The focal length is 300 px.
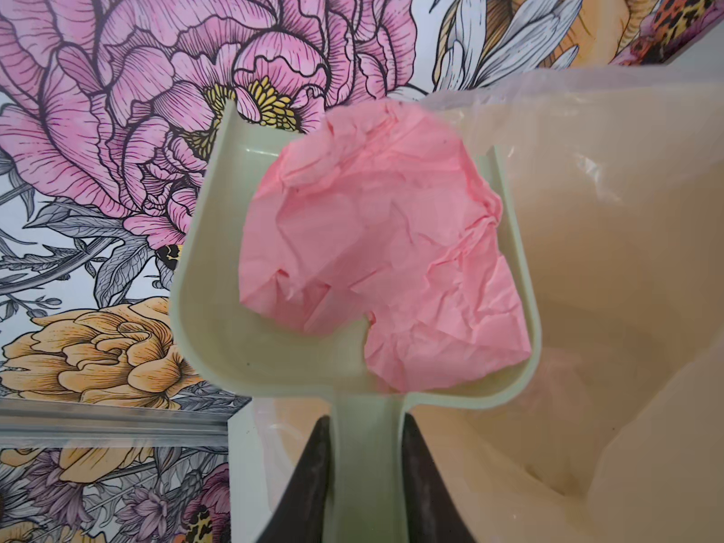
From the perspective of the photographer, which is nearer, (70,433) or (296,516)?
(296,516)

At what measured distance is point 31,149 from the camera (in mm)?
244

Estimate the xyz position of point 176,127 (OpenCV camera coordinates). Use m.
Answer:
(-0.161, -0.117, 0.264)

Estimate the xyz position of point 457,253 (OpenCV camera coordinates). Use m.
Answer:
(0.033, -0.006, 0.106)

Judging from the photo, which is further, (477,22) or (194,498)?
(194,498)

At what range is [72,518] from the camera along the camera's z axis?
0.42 m

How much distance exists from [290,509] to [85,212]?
347 millimetres

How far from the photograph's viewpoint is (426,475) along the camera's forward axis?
7.1cm

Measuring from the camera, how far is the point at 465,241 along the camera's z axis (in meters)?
0.11

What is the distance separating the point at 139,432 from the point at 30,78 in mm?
504

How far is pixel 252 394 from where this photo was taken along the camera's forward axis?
86 mm

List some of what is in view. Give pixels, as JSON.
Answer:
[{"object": "pale green dustpan", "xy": [205, 301]}, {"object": "crumpled pink paper scrap", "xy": [379, 245]}]

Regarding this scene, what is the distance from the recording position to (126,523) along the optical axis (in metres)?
0.46

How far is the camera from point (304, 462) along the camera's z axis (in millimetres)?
77

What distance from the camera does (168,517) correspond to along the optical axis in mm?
498

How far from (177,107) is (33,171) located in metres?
0.13

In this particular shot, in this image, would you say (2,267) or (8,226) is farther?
(2,267)

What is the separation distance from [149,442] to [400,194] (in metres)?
0.64
